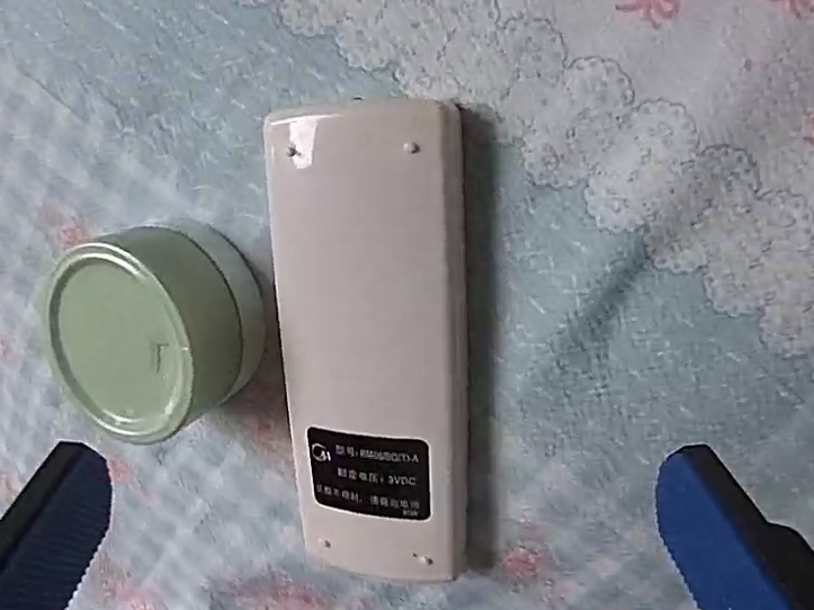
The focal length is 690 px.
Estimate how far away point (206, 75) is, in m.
0.215
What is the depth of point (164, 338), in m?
0.202
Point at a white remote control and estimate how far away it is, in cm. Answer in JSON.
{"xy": [367, 180], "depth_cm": 18.7}
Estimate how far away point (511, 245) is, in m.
0.194
